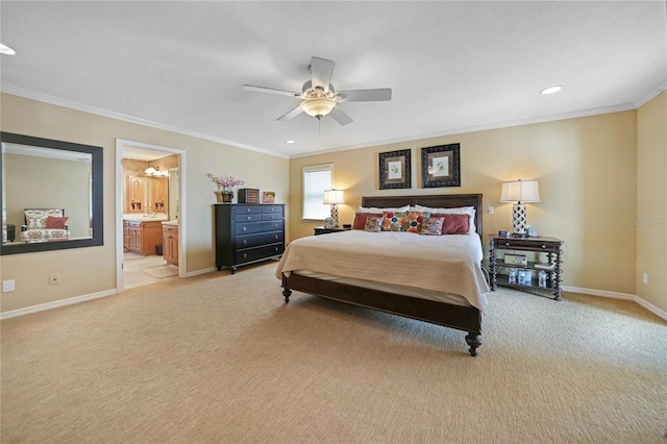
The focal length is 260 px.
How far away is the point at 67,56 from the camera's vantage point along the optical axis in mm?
2260

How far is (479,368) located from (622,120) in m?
3.81

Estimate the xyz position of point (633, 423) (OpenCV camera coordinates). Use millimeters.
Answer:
(1696, 1142, 1457)

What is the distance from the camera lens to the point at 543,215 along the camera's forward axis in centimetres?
382

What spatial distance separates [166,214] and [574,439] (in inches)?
328

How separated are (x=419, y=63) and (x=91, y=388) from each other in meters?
3.60

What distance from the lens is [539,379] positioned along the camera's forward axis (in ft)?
5.99

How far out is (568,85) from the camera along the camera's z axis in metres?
2.81

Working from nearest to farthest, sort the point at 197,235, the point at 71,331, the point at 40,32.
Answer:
the point at 40,32
the point at 71,331
the point at 197,235

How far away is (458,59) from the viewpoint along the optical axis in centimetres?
231

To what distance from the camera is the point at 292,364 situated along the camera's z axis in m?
2.03

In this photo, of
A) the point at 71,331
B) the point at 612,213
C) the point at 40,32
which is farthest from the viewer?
the point at 612,213

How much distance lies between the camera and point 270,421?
4.87 ft

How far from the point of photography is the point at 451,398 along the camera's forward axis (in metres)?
1.66

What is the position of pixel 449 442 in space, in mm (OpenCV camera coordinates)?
(608, 1153, 1346)

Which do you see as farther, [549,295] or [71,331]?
[549,295]

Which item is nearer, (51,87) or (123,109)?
(51,87)

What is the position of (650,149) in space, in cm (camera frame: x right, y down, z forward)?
(372, -85, 301)

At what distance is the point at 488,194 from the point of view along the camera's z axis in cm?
422

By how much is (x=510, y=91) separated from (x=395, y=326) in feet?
9.63

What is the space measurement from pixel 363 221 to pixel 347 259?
6.59 feet

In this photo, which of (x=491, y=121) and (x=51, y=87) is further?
(x=491, y=121)

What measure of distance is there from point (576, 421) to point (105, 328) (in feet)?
12.7
